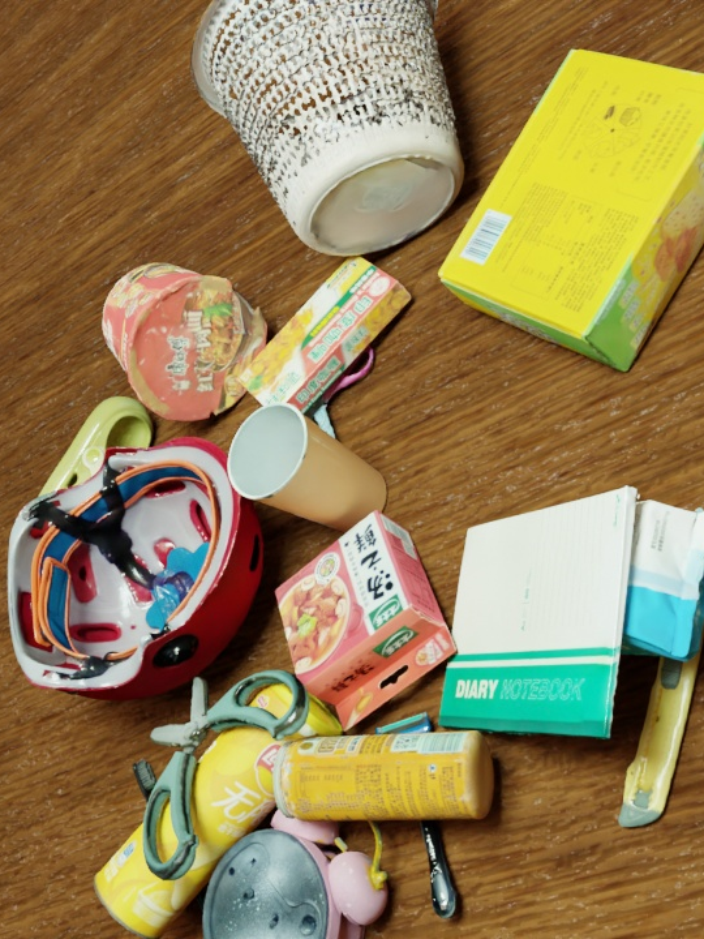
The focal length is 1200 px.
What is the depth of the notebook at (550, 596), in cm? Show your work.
Edges: (572, 500), (542, 734)
Actual span across the view ≈ 15.6 cm
Span in the image = √((572 - 542)² + (734 - 500)²) = 236 px
Distance = focal length · actual span / span in the image = 1200 · 15.6 / 236 = 79.3 cm
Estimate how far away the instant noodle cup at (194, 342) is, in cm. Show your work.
Edges: (104, 340), (266, 340)
Actual span across the view ≈ 15.2 cm
Span in the image = 266 - 104 = 162 px
Distance = focal length · actual span / span in the image = 1200 · 15.2 / 162 = 112.6 cm
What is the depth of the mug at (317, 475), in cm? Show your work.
Edges: (251, 413), (382, 509)
Actual span across the view ≈ 12.9 cm
Span in the image = √((382 - 251)² + (509 - 413)²) = 162 px
Distance = focal length · actual span / span in the image = 1200 · 12.9 / 162 = 95.6 cm
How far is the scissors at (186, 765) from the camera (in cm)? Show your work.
Edges: (292, 672), (144, 857)
Actual span across the view ≈ 17.1 cm
Span in the image = √((292 - 144)² + (857 - 672)²) = 237 px
Distance = focal length · actual span / span in the image = 1200 · 17.1 / 237 = 86.6 cm
